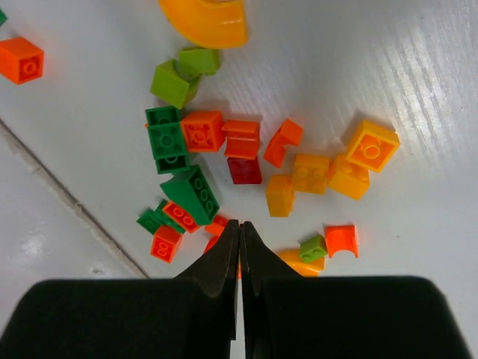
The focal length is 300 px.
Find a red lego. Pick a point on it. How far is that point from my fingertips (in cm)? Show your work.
Where the fingertips would meet: pixel (238, 226), depth ≈ 14.9 cm
Red lego: pixel (244, 171), depth ≈ 15.6 cm
Forward = object depth − fingertip depth = 15.6 − 14.9 = 0.7 cm
Right of the fingertips ≈ 0.3 cm
Down from the fingertips ≈ -2.8 cm
Total distance = √(forward² + right² + down²) = √(0.7² + 0.3² + (-2.8)²) = 2.9 cm
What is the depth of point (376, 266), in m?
0.17
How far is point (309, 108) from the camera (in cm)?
12.9
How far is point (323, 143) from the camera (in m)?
0.14
